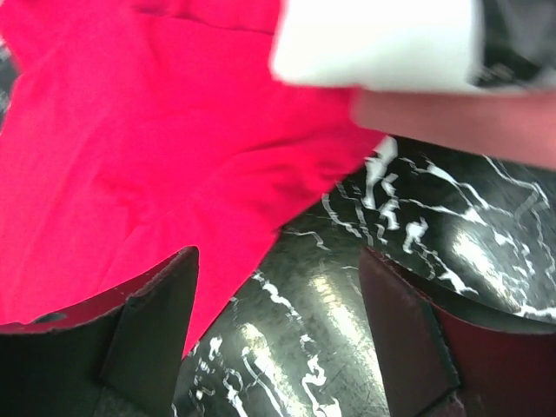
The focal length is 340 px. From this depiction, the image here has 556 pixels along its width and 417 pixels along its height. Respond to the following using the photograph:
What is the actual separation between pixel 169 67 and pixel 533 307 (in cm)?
30.6

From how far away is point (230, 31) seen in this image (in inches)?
9.89

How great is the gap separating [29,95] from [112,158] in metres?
0.13

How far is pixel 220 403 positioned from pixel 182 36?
309 millimetres

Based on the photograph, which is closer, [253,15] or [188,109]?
[253,15]

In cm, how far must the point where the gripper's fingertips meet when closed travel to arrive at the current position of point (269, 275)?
11.8

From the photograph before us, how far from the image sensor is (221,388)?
0.961 feet

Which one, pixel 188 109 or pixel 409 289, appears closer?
pixel 409 289

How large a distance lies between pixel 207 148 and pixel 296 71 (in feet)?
0.51

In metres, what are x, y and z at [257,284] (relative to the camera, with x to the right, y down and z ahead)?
(-0.019, 0.057, 0.268)

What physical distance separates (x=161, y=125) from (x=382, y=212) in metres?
0.19

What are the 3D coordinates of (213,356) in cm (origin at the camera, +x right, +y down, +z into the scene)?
(-5.9, 12.5, 29.3)

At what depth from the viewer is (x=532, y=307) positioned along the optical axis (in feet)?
0.65

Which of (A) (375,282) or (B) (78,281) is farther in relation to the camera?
(B) (78,281)

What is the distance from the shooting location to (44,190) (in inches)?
13.95

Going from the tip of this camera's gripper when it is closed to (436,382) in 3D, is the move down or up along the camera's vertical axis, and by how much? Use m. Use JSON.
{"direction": "down", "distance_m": 0.020}

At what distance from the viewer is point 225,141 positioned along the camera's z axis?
0.865 feet

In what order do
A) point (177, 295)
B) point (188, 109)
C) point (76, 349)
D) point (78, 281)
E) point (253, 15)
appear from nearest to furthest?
1. point (76, 349)
2. point (177, 295)
3. point (253, 15)
4. point (188, 109)
5. point (78, 281)

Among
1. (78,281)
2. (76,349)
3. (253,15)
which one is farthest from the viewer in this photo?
(78,281)

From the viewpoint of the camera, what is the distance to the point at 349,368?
24.6cm

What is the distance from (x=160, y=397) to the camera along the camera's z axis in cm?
10.4

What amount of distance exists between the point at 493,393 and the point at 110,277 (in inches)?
13.24

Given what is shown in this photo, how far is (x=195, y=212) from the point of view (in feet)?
0.91

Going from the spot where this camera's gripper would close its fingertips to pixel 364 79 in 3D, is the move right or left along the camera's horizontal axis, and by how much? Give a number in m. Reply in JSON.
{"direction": "right", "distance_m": 0.029}

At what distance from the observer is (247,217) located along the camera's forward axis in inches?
10.02

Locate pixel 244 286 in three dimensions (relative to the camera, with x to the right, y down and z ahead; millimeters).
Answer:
(-30, 59, 273)

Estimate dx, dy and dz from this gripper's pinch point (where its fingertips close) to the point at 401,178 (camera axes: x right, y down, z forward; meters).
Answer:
(0.079, -0.041, 0.069)
